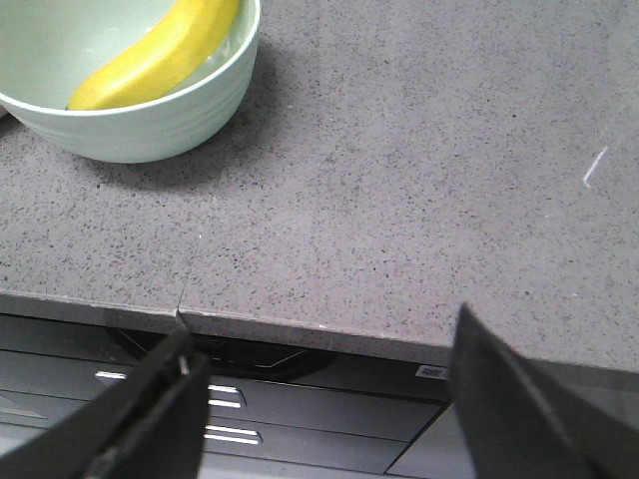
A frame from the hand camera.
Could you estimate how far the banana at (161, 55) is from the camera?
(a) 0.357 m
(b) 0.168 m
a
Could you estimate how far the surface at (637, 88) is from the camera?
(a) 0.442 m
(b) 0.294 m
a
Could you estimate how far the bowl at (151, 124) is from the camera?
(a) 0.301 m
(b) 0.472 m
a
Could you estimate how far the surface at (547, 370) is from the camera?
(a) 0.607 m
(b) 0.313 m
b
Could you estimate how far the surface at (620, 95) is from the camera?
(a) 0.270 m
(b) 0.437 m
b
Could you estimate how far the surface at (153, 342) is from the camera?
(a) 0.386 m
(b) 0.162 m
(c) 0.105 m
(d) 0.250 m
a
